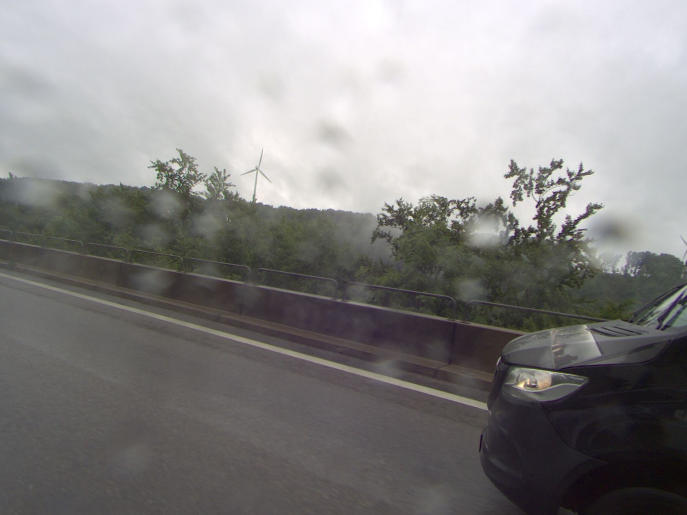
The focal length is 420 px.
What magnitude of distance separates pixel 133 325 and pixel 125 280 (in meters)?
5.32

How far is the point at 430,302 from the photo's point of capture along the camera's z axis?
46.6 ft

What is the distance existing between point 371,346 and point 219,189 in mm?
19308

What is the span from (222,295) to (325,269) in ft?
32.0

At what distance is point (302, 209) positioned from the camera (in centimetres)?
2477

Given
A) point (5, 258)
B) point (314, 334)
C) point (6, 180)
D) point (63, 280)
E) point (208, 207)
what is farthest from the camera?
point (6, 180)

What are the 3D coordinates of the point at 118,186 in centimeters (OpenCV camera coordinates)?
(-1314, -400, 2506)

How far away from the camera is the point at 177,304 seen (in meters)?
10.1

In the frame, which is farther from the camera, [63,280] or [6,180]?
[6,180]

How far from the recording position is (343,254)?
17500 mm

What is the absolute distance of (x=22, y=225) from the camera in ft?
110

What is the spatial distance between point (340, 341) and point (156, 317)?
157 inches

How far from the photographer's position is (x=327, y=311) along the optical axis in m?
8.55

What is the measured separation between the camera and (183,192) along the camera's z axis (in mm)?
24562

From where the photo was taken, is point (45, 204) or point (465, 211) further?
point (45, 204)

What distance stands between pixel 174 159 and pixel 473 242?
17612 mm

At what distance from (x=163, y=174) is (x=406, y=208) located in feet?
49.3

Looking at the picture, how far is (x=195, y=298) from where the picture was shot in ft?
35.0

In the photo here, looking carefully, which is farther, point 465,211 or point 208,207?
point 208,207

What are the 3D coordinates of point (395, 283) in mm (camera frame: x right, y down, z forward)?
(1872, 887, 15230)

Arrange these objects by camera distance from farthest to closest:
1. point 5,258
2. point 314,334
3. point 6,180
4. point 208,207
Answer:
point 6,180 > point 208,207 > point 5,258 > point 314,334

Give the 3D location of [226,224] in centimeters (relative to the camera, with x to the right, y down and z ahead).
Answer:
(-647, -175, 2372)

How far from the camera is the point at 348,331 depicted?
27.1 ft
